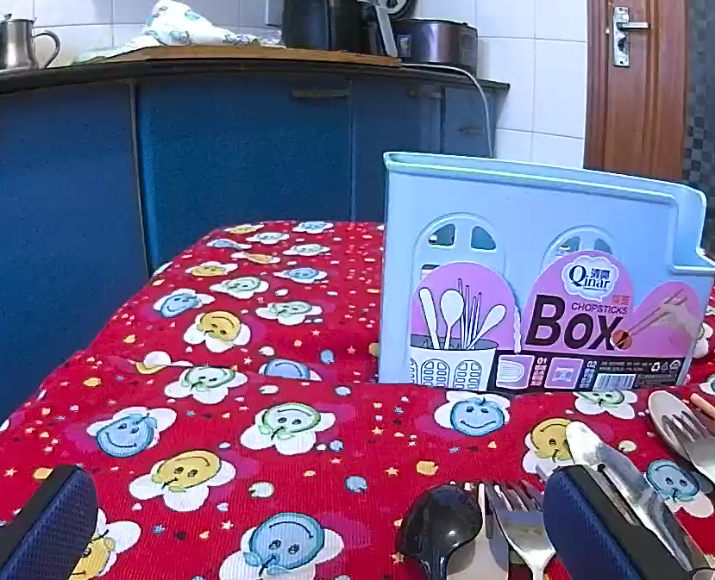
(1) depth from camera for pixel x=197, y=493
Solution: 0.185m
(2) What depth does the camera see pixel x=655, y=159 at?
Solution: 1.321m
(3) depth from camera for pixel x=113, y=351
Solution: 0.305m
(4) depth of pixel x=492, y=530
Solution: 0.170m
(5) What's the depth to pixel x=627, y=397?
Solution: 0.251m
